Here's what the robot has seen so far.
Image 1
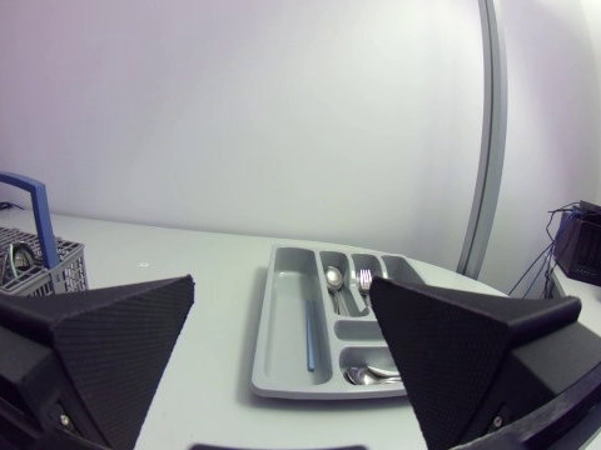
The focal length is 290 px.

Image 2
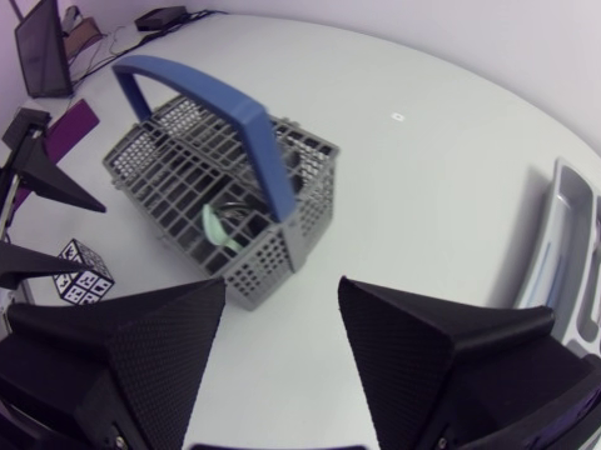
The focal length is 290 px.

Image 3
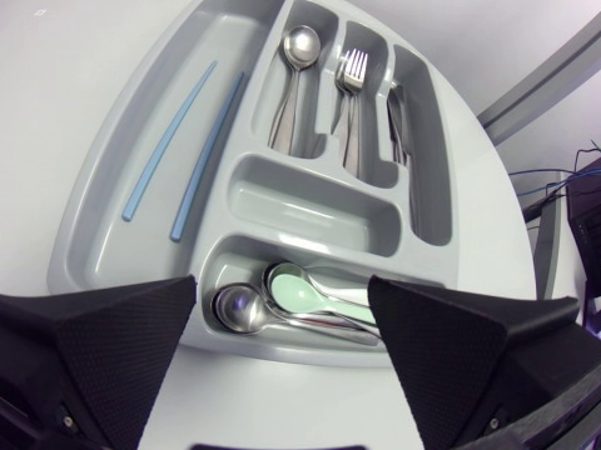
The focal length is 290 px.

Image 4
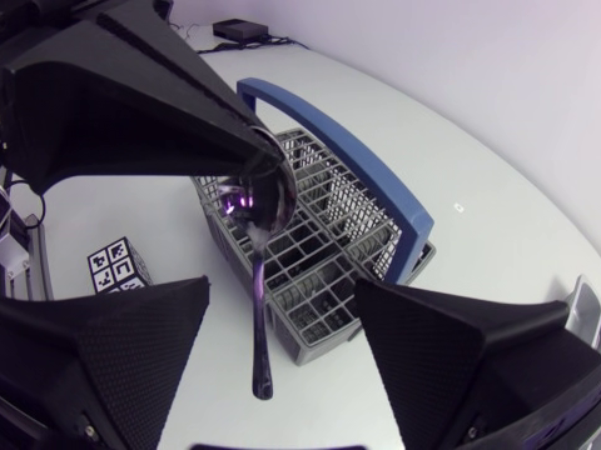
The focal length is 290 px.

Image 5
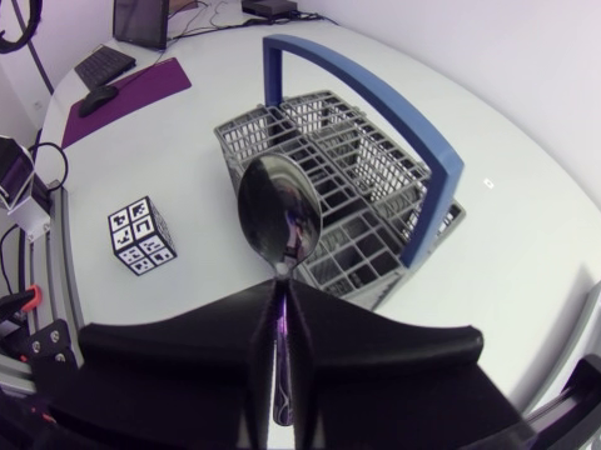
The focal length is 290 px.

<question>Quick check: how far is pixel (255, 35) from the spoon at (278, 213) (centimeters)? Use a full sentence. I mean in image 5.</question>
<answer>A string stretched from pixel (255, 35) to the spoon at (278, 213) would measure 86 centimetres.</answer>
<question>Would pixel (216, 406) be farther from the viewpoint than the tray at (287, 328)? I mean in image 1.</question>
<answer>no</answer>
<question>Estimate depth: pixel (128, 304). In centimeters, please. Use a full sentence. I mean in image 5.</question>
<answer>From the look of it, pixel (128, 304) is 29 centimetres from the camera.</answer>
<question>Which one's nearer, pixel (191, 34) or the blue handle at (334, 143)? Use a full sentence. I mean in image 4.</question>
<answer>Between pixel (191, 34) and the blue handle at (334, 143), the one closer to the camera is the blue handle at (334, 143).</answer>
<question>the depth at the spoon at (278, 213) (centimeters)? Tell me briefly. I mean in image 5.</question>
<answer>The depth at the spoon at (278, 213) is 11 centimetres.</answer>
